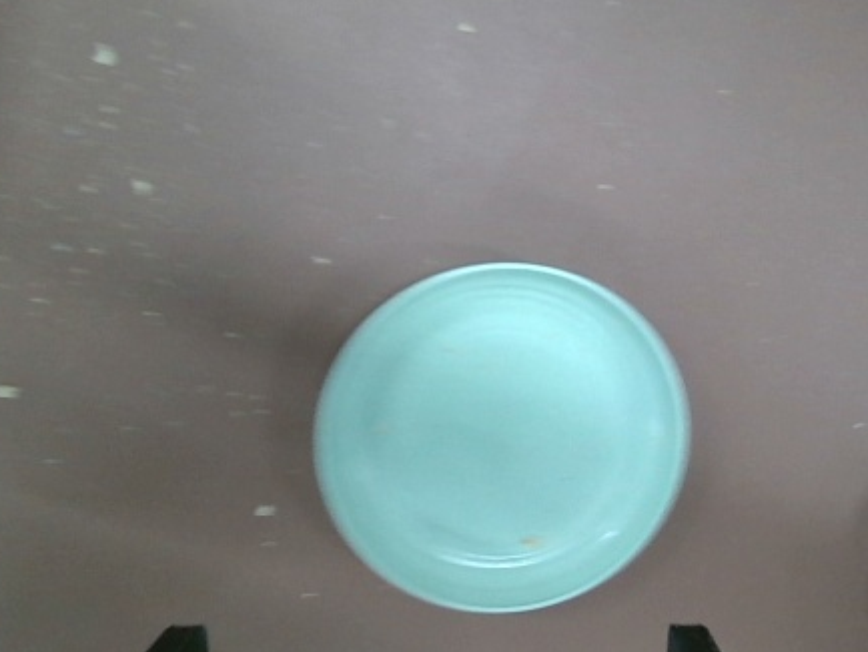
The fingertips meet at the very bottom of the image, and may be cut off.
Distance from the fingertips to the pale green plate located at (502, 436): 276 millimetres.
